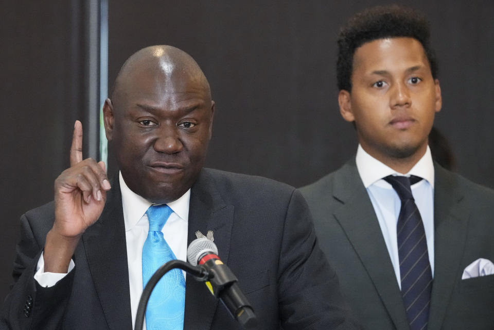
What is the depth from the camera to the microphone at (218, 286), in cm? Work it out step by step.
Edges: (197, 233), (248, 329)
Physical span across the view ~ 17.7 cm
Span in pixels = sqrt((248 - 197)**2 + (329 - 233)**2) = 109 px
Focal length ~ 2450 px
Distance from the camera = focal length * physical span / span in pixels = 2450 * 17.7 / 109 = 397.8 cm
